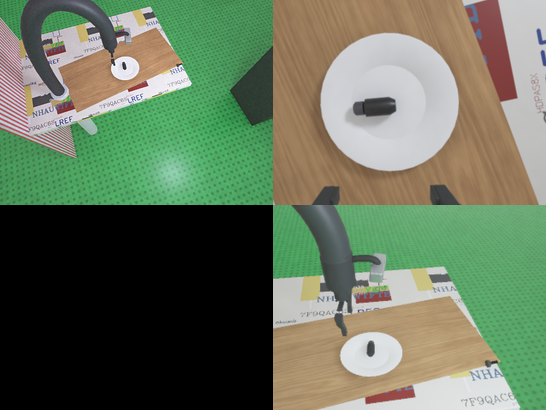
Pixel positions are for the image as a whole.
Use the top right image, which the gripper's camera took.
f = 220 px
Along the approach axis only, how far from the fingertips to the plug? Answer in a sentence.
Counting only the direction the gripper points, the plug is ahead of the jaw tips by 9.2 cm.

Is the robot's tool lined up with the plug, allowing 2 cm of error? Write 1 for yes and 0 for no.
0

